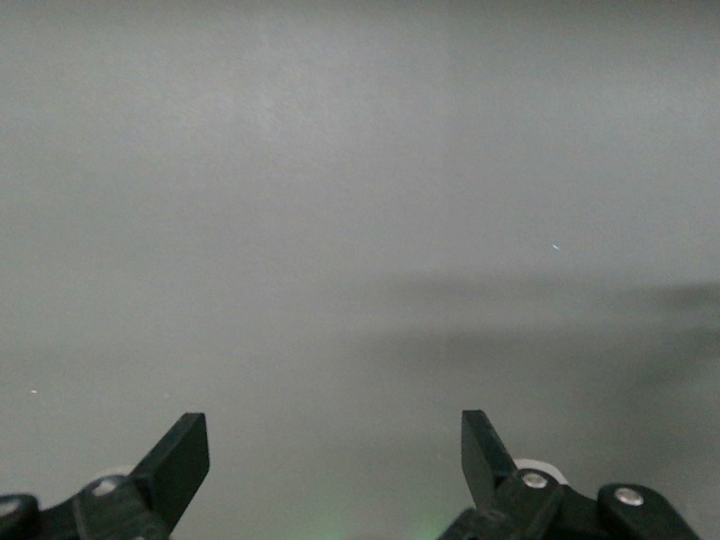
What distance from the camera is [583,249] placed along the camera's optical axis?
542mm

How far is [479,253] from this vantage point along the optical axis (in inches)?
21.51

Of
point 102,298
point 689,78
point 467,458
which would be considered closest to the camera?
point 467,458

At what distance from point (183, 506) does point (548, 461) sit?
1.986 ft

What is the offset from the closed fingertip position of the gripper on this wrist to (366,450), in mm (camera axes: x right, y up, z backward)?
(14, -186, -449)

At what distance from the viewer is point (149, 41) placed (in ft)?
1.645

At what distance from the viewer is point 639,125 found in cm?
50.7

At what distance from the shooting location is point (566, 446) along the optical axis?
603 mm

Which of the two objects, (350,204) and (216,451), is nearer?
(350,204)

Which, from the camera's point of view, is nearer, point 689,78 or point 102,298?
point 689,78

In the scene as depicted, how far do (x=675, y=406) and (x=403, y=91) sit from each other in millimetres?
550

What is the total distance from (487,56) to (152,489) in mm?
527

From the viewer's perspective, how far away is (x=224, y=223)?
0.547 meters

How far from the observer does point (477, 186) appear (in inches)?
20.79

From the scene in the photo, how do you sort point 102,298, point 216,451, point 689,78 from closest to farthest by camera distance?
1. point 689,78
2. point 102,298
3. point 216,451

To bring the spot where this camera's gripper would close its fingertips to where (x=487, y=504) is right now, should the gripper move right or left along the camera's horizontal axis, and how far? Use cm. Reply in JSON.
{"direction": "right", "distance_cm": 4.3}

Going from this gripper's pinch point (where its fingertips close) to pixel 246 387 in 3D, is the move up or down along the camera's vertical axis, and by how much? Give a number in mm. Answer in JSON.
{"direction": "down", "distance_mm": 92}

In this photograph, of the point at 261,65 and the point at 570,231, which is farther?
the point at 570,231

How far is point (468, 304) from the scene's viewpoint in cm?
56.2

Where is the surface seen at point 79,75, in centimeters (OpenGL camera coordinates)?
(-33.7, 23.6, -51.2)

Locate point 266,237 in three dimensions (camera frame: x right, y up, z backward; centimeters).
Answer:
(-12.3, 4.7, -54.9)

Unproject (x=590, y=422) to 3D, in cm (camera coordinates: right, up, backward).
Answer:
(31.1, -20.3, -59.4)

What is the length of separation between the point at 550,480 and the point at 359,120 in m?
0.471

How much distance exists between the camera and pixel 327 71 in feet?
1.652

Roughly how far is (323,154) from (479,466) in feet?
1.486

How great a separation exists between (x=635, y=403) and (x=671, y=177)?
0.300 metres

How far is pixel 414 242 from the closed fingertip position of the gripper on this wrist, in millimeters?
402
